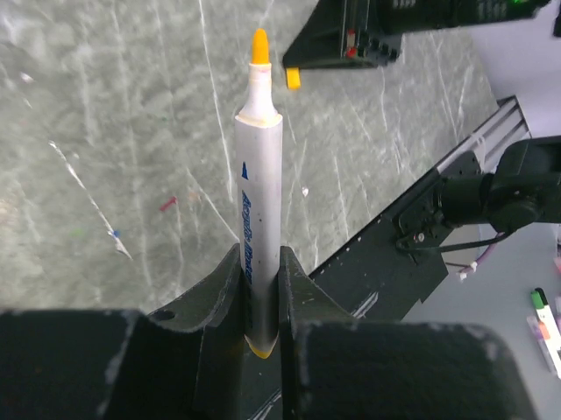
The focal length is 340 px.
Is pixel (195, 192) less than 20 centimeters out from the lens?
No.
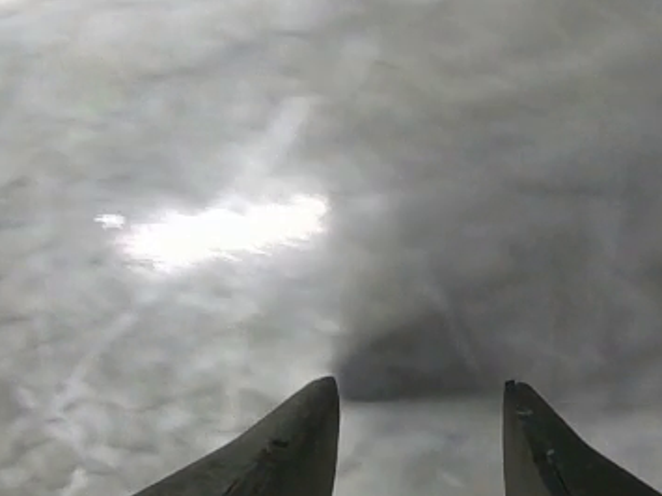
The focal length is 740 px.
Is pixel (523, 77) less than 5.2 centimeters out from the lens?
No.
